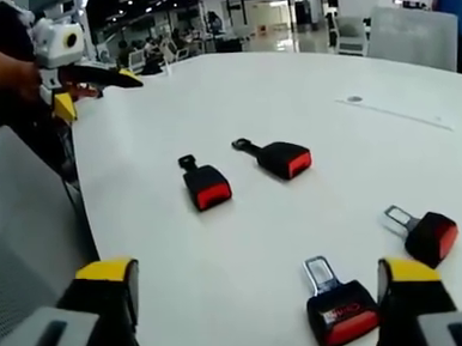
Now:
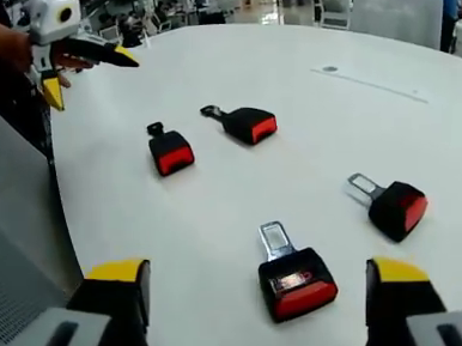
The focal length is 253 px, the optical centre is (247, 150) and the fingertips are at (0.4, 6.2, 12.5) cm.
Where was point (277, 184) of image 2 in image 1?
[315, 219]
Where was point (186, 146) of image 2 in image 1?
[223, 182]
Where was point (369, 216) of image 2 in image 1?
[405, 246]
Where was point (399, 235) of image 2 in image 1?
[433, 263]
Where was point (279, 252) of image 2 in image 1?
[325, 285]
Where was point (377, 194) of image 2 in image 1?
[413, 225]
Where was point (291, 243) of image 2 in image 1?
[336, 277]
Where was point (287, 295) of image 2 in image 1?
[337, 325]
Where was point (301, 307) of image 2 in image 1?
[350, 335]
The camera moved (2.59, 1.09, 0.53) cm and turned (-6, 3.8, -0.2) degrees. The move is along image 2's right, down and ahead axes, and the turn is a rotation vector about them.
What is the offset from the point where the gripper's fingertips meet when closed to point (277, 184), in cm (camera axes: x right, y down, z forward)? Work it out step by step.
In image 1: (315, 219)
Lens distortion: too large to triangulate
Estimated depth: about 27.3 cm
Right of the camera = (x - centre x) * depth / focal length = (277 - 247) * 27.3 / 253 = 3.2 cm
Down from the camera = (y - centre y) * depth / focal length = (184 - 150) * 27.3 / 253 = 3.7 cm
From the fingertips = (right, down, depth) - fingertips = (3.2, 3.7, 27.3) - (0.4, 6.2, 12.5) = (2.8, -2.5, 14.8) cm
Between the fingers? no
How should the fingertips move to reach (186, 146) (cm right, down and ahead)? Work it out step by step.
In image 1: (223, 182)
Lens distortion: too large to triangulate
Estimated depth: about 30.4 cm
Right of the camera: about -7.5 cm
Down from the camera: about -0.5 cm
From the fingertips = (right, down, depth) - fingertips = (-7.5, -0.5, 30.4) - (0.4, 6.2, 12.5) = (-7.9, -6.7, 17.9) cm
Between the fingers? no
